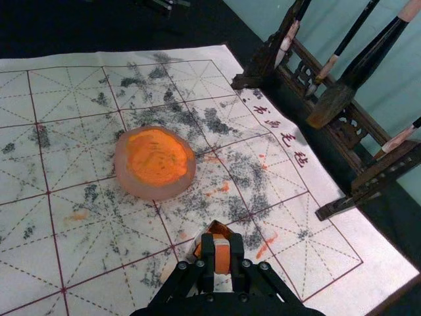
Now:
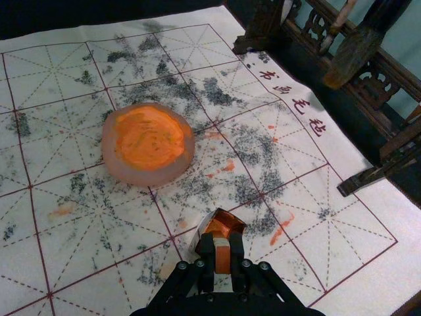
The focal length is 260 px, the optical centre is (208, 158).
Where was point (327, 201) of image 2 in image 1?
[306, 224]
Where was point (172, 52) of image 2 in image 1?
[178, 83]
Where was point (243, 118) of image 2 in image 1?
[237, 146]
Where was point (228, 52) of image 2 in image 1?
[227, 86]
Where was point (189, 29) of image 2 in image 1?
[193, 63]
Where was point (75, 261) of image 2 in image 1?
[87, 261]
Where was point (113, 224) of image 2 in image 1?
[121, 231]
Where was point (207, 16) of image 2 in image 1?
[210, 53]
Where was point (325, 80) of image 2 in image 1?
[309, 121]
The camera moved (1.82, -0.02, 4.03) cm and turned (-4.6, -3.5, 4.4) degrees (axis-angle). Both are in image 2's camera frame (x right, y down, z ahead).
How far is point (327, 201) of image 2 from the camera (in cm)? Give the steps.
Match in image 1: (306, 224)
Lens distortion: small
Without the rotation = (306, 224) rotated by (4.6, 3.5, -4.4) degrees = (327, 195)
Shift in y = 195 - 201 = -6 px, too small to triangulate
Estimated depth ≈ 26.8 cm
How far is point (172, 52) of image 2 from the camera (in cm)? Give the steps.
Match in image 1: (178, 83)
Lens distortion: small
Without the rotation = (178, 83) rotated by (4.6, 3.5, -4.4) degrees = (187, 62)
Shift in x = 187 - 172 = 15 px
Pixels from centre = 187 - 208 = -21 px
Depth = (focal length · move right - pixels from centre · move ahead) / shift = (260 · 1.82 - (-21) · 4.03) / 15 = (473.2 - (-84.63)) / 15 = 557.83 / 15 = 37.2 cm
